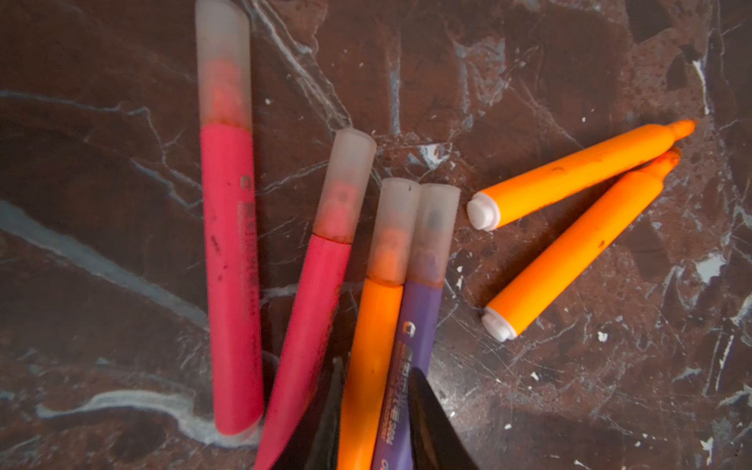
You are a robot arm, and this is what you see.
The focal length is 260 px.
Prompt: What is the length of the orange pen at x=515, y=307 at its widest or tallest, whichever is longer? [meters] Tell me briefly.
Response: 0.120 m or so.

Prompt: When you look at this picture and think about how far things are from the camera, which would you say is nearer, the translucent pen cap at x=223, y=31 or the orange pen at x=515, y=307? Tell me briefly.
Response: The nearer one is the translucent pen cap.

